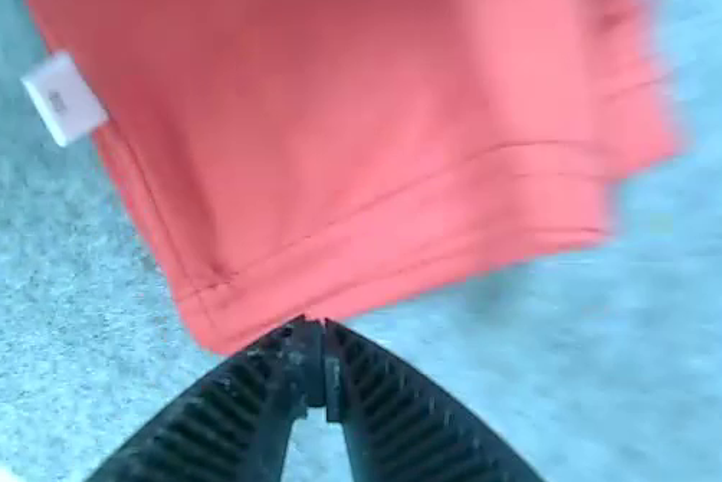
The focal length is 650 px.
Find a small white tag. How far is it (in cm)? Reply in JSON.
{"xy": [61, 99], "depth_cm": 17.6}
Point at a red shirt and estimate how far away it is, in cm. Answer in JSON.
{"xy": [347, 102], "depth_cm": 18.4}
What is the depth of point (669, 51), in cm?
19.0
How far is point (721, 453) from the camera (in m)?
0.23
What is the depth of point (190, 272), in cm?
19.5
